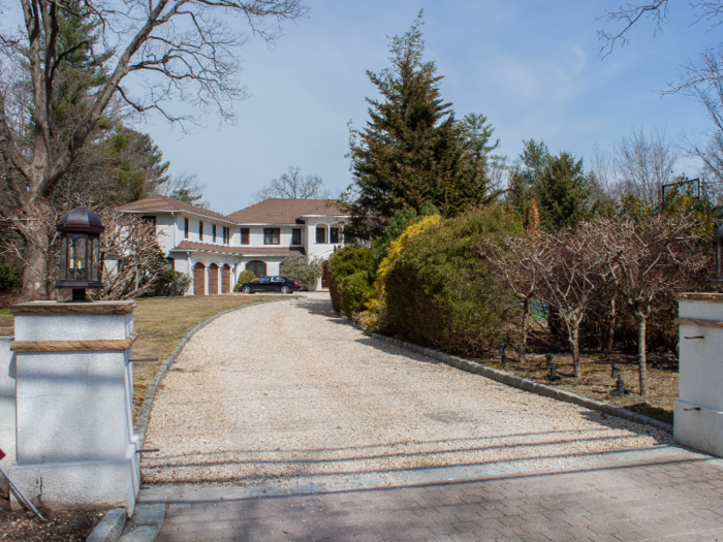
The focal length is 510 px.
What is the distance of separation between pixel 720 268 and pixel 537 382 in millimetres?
3144

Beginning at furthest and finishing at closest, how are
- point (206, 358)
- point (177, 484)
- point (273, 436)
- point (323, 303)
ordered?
point (323, 303) → point (206, 358) → point (273, 436) → point (177, 484)

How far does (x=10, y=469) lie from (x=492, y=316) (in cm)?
794

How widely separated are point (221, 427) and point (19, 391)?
2.68 meters

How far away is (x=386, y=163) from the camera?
19188mm

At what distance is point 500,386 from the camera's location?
8.12m

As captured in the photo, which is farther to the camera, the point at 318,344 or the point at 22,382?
the point at 318,344

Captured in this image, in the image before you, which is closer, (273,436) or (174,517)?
(174,517)

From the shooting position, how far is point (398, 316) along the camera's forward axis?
41.1 feet

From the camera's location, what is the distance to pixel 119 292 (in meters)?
11.7

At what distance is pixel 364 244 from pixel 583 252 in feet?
52.6

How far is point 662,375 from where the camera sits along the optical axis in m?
8.28

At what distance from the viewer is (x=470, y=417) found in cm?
632

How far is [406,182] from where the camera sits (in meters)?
18.5

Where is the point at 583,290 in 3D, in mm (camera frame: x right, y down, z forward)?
(3458, 306, 8031)

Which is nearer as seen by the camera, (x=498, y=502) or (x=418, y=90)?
(x=498, y=502)

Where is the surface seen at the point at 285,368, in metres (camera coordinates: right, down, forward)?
(-1.43, 1.83, 9.69)

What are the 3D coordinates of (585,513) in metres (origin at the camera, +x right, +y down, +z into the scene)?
(1.62, 1.76, 3.73)

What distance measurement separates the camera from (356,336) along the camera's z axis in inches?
575

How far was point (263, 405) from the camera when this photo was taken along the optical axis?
6949 mm

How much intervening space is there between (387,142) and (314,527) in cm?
1868

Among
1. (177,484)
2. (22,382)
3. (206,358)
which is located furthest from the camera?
(206,358)

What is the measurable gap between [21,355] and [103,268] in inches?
316
